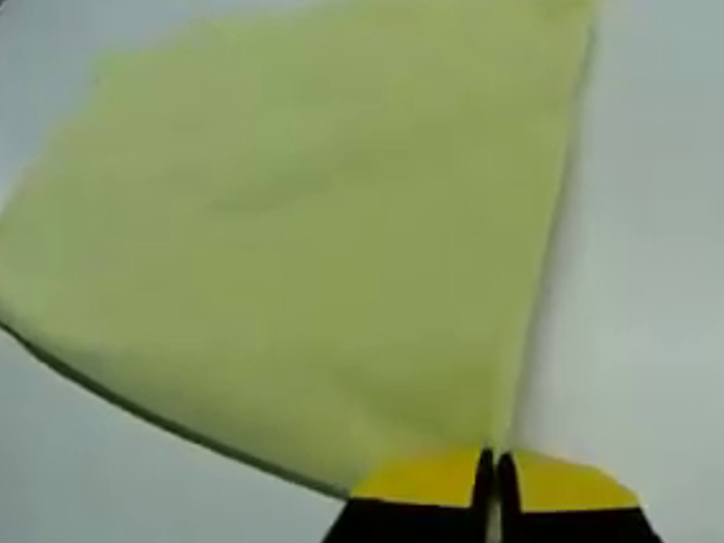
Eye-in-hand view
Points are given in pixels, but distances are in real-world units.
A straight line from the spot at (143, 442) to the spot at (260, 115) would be 143 mm long.
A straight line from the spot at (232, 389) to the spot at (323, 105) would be 118 mm long.
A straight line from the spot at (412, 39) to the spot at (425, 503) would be 195 mm long.
